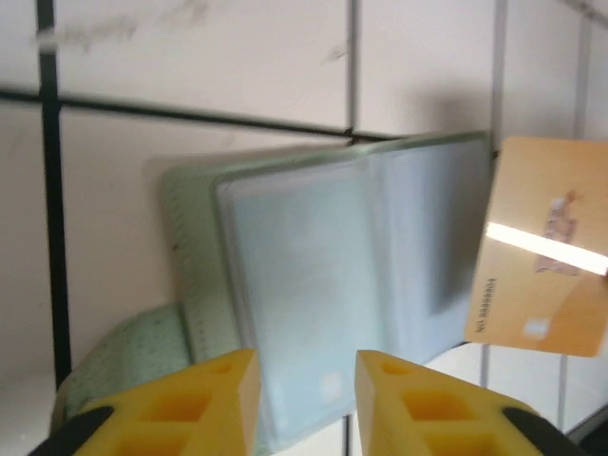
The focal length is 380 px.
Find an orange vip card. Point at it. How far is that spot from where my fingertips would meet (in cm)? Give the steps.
Where the fingertips would meet: at (307, 367), depth: about 9.4 cm
Orange vip card: at (539, 296), depth: about 14.8 cm
Forward = object depth - fingertip depth = 14.8 - 9.4 = 5.4 cm
Right of the fingertips: about 9.3 cm
Down from the fingertips: about -0.8 cm
Straight-line distance = sqrt(forward^2 + right^2 + down^2) = sqrt(5.4^2 + 9.3^2 + (-0.8)^2) = 10.8 cm
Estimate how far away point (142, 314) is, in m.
0.111
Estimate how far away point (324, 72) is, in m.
0.139
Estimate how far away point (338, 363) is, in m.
0.141
